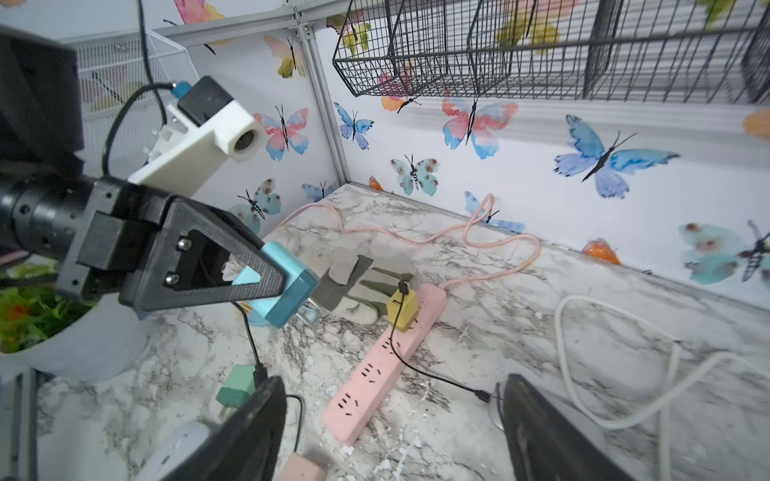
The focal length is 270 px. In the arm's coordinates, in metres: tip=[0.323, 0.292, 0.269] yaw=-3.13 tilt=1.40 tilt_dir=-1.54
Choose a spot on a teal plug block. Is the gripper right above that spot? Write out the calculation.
Teal plug block: at (293, 287)
Where the gripper would land: below the image
Error right in the image ≈ -0.064 m
Error up in the image ≈ 0.074 m
Image right, in the arm's axes = (cos(yaw), sin(yaw)) = (cos(-3.13), sin(-3.13)) = (-1.000, -0.012)
Image up, in the arm's axes = (-sin(yaw), cos(yaw)) = (0.012, -1.000)
Move = error right × image right + error up × image up = -0.064 × (-1.000, -0.012) + 0.074 × (0.012, -1.000) = (0.065, -0.073) m
New position = tip + move = (0.323, 0.292) + (0.065, -0.073) = (0.388, 0.219) m
Distance to move = √(0.065² + (-0.073)²) = 0.098 m
Lined up (within 0.02 m)? 0.098 ≥ 0.02, so no
